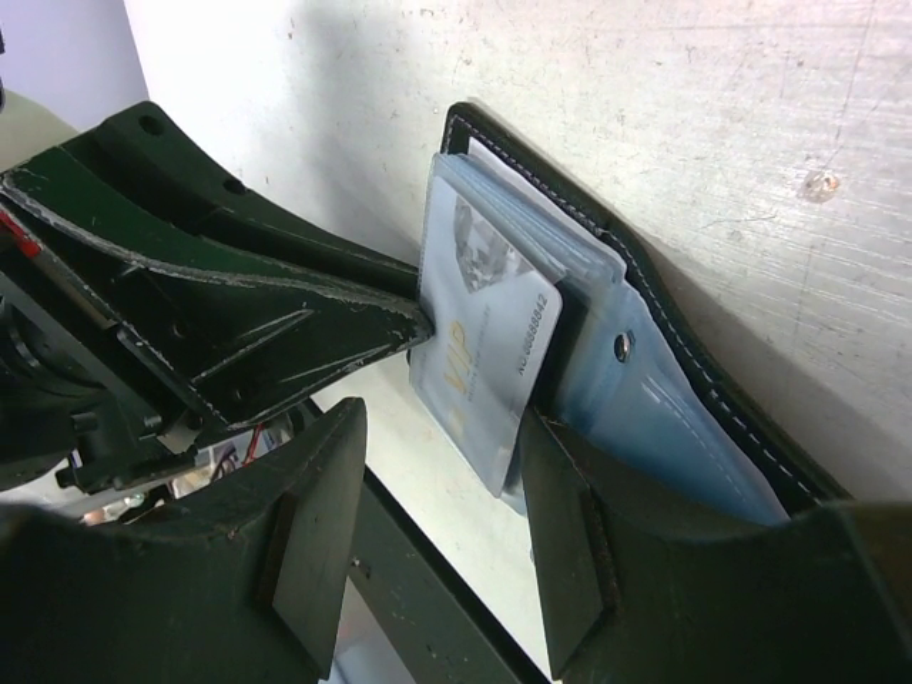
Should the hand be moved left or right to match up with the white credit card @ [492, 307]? right
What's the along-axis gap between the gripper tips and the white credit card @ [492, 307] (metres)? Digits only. 0.015
